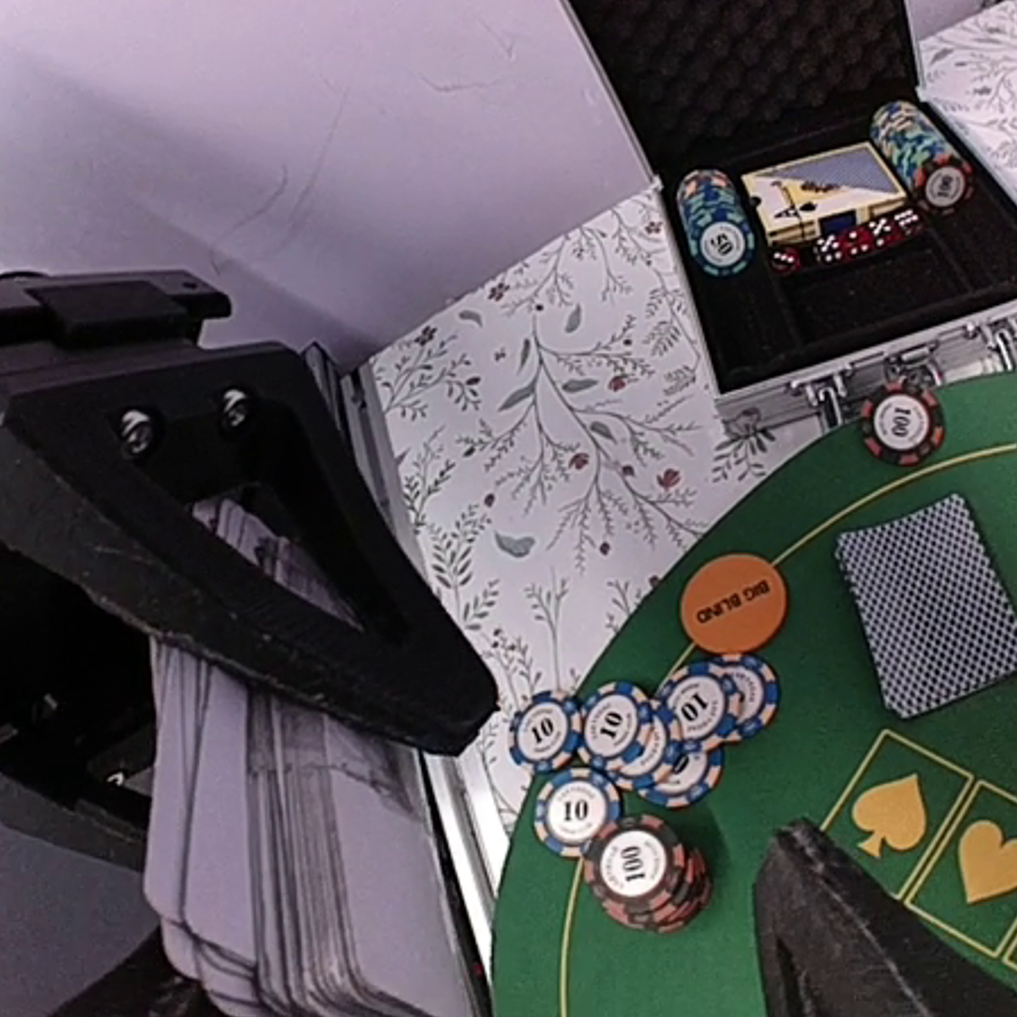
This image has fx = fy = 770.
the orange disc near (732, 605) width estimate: 1.9 inches.
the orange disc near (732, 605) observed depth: 13.0 inches.
